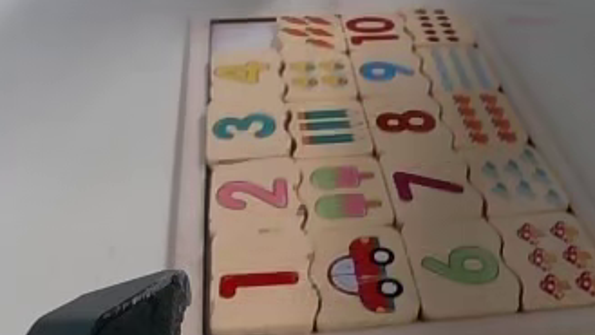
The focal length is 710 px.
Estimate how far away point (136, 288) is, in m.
0.086
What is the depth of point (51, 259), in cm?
20.1
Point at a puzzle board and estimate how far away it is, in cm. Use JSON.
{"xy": [382, 207], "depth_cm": 21.9}
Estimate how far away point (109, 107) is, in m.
0.264
